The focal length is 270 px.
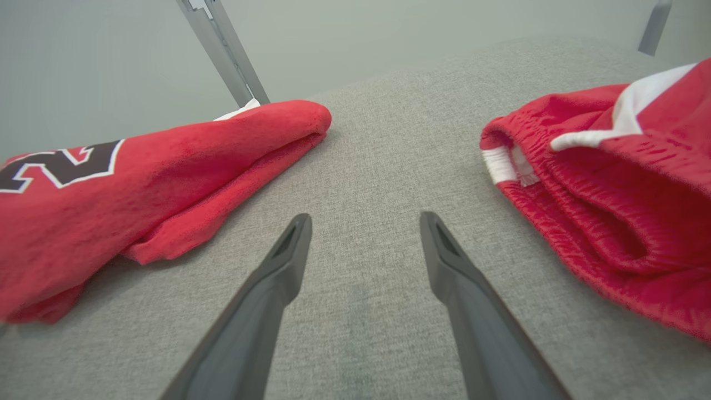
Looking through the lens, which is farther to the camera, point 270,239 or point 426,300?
point 270,239

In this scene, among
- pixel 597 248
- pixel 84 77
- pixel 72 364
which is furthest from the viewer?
pixel 84 77

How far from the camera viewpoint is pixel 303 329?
5.06 inches

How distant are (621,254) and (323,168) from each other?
172 mm

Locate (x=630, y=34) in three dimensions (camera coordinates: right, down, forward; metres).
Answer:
(0.643, -0.383, 0.596)

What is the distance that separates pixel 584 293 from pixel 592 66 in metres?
0.233

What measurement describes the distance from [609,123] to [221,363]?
0.603 ft

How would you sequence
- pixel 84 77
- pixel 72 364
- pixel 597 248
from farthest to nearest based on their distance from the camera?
pixel 84 77 > pixel 72 364 > pixel 597 248

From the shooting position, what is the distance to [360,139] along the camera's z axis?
0.223m

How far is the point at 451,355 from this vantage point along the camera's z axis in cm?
10.9

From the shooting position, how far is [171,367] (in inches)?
5.13

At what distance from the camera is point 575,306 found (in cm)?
10.9

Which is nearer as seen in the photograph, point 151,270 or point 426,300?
point 426,300

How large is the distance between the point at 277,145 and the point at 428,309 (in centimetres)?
14.8

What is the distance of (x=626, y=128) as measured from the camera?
0.361ft

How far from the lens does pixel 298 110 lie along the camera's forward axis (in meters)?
0.204

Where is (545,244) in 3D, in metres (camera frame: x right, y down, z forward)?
(0.091, 0.022, 0.129)

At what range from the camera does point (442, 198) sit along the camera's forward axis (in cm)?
16.1

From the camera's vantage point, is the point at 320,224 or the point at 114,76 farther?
the point at 114,76

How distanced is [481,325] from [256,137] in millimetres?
171

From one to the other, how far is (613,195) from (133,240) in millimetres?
248

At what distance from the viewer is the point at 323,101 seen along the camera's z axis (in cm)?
31.2

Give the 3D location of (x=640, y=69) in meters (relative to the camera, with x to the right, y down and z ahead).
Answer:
(0.243, -0.110, 0.218)
